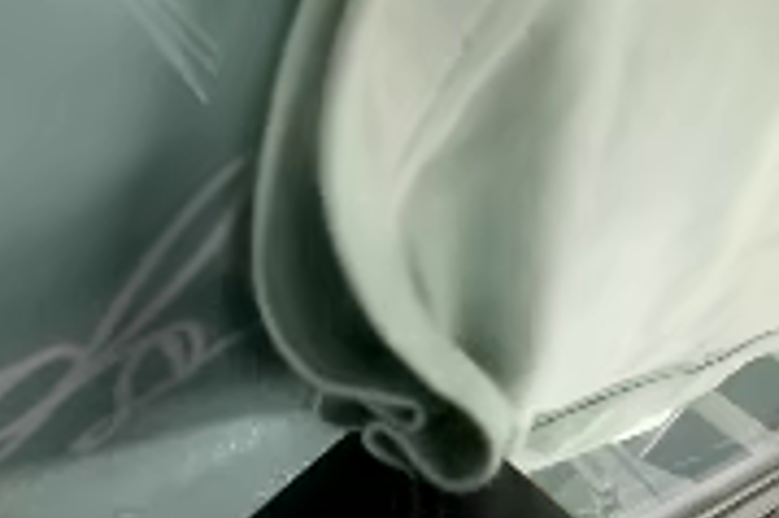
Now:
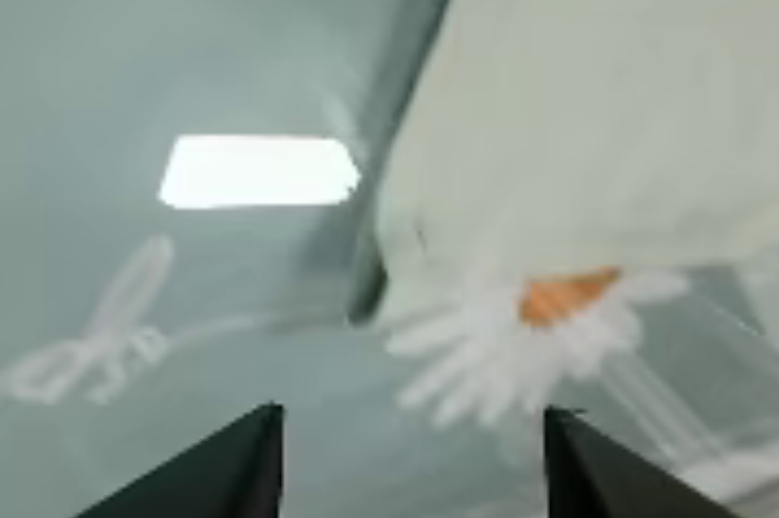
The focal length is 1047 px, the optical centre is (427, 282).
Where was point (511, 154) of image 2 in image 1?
[688, 88]
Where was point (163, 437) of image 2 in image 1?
[174, 486]
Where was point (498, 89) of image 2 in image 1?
out of view
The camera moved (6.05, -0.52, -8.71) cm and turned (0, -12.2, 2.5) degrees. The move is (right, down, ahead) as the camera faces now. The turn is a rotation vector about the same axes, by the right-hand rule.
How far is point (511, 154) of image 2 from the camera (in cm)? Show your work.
Match in image 1: (688, 88)
Lens distortion: small
Corrected for the turn = (688, 88) rotated by (0, 12.2, -2.5) degrees = (932, 55)
Shift in x = 932 - 511 = 421 px
Pixels from centre = 932 - 427 = 505 px
Depth = (focal length × move right - pixels from centre × move ahead) / shift = (1047 × 6.05 - 505 × (-8.71)) / 421 = (6334.35 - (-4398.55)) / 421 = 10732.9 / 421 = 25.5 cm
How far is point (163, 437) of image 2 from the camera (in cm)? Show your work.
Match in image 1: (174, 486)
Lens distortion: small
Corrected for the turn = (174, 486) rotated by (0, 12.2, -2.5) degrees = (410, 486)
Shift in x = 410 - 163 = 247 px
Pixels from centre = 410 - 427 = -17 px
Depth = (focal length × move right - pixels from centre × move ahead) / shift = (1047 × 6.05 - (-17) × (-8.71)) / 247 = (6334.35 - 148.07) / 247 = 6186.28 / 247 = 25.0 cm
